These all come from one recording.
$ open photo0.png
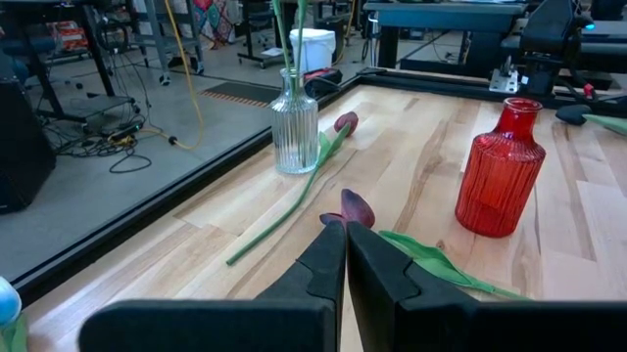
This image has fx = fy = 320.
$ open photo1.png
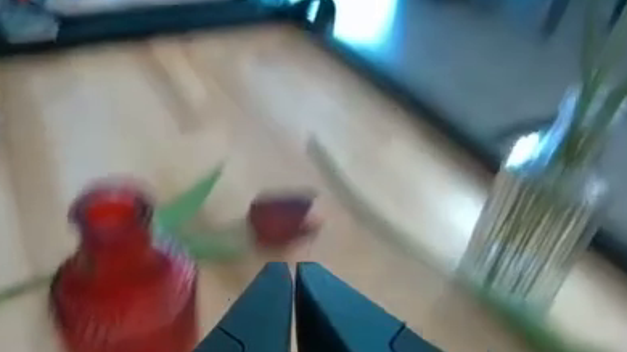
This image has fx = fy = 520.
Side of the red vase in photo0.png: right.
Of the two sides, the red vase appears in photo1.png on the left.
